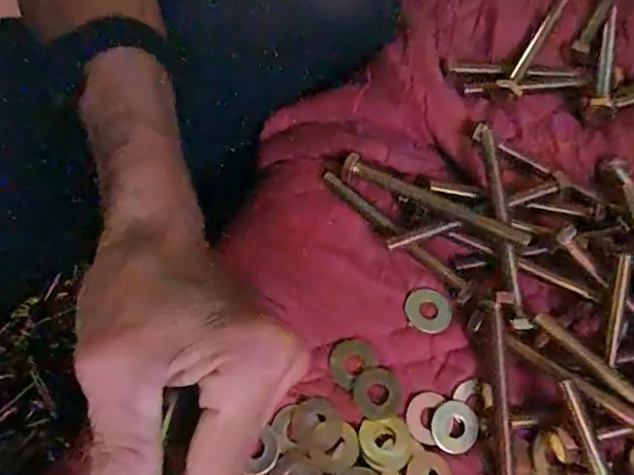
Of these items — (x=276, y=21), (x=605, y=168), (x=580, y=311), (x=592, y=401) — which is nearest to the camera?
(x=592, y=401)

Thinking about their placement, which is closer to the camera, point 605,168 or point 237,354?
point 237,354

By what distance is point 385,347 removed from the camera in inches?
10.88

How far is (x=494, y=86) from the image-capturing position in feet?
1.088

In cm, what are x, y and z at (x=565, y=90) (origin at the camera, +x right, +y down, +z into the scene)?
(15.9, -9.4, 34.2)

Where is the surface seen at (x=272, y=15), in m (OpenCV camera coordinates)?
(-0.031, -0.154, 0.372)

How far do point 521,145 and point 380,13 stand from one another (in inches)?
4.89

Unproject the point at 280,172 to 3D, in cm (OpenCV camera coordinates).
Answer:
(-2.2, -4.0, 32.6)

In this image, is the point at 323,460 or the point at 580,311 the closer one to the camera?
the point at 323,460

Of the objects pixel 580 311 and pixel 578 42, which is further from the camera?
pixel 578 42

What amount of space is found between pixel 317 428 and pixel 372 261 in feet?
0.307

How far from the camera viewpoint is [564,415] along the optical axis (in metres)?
0.263

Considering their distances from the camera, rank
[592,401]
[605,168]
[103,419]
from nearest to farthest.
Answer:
[103,419], [592,401], [605,168]

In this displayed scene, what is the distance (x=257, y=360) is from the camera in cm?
17.6

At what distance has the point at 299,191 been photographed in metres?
0.318

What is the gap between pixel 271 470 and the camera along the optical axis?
25.4cm

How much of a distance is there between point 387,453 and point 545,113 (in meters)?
0.225

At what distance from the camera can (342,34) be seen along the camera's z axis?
36.8 cm

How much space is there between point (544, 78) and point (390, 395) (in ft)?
0.749

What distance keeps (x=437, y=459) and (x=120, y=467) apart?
5.96 inches

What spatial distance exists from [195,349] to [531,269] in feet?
0.627

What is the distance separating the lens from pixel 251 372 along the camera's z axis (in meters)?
0.176

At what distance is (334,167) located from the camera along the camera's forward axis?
1.021ft
